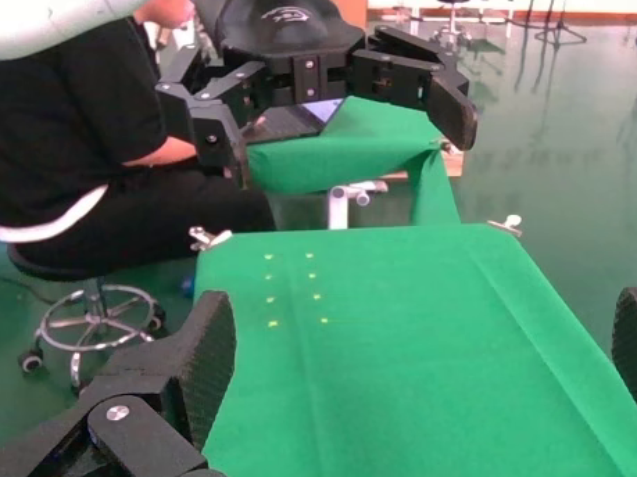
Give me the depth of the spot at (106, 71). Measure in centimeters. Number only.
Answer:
116.4
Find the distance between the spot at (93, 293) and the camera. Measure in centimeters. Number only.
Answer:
162.5
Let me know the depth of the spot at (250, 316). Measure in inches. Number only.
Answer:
35.6
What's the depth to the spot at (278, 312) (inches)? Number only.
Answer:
35.9
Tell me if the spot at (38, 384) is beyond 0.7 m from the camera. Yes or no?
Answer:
Yes.
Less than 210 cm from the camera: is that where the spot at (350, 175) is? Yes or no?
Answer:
Yes.
